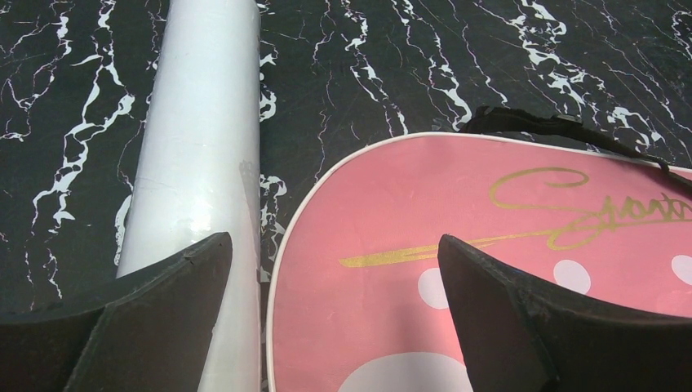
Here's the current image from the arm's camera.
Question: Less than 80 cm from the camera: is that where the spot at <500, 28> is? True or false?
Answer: True.

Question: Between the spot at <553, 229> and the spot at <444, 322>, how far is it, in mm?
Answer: 84 mm.

